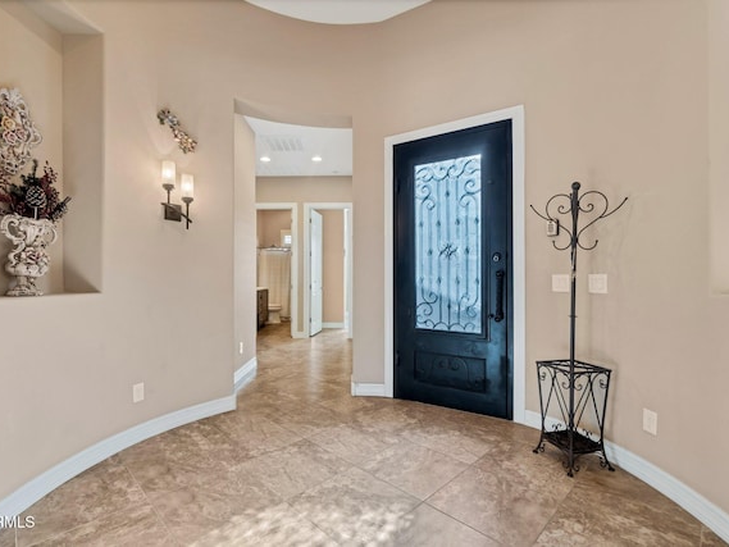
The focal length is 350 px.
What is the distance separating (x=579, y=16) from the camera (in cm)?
242

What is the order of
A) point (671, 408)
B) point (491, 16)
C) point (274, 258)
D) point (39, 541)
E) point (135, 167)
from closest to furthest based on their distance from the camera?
point (39, 541) < point (671, 408) < point (135, 167) < point (491, 16) < point (274, 258)

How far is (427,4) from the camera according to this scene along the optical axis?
305cm

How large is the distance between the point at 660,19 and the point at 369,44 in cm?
214

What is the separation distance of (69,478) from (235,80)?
120 inches

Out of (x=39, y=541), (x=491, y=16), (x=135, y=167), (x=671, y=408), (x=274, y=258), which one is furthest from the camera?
(x=274, y=258)

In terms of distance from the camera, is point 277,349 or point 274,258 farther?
point 274,258

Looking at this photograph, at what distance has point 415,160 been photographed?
321cm

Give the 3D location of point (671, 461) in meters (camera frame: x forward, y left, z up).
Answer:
(1.92, -1.61, -0.99)

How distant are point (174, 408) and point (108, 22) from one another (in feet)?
8.87

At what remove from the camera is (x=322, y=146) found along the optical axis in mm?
4888

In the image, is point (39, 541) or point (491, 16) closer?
point (39, 541)

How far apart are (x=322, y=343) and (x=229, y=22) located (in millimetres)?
4444

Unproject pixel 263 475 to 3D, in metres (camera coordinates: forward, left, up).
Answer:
(2.03, 0.59, -1.17)

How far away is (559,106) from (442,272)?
4.81 ft

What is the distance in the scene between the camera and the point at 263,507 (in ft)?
5.75

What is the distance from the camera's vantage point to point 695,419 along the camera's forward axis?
1.82 metres

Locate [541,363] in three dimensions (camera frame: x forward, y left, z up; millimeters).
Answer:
(2360, -1149, -585)

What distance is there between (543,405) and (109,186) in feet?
11.1

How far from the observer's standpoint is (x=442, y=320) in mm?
3120

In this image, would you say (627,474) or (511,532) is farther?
(627,474)

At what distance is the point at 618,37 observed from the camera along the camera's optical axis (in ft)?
7.27

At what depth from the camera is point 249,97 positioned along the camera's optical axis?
10.0ft
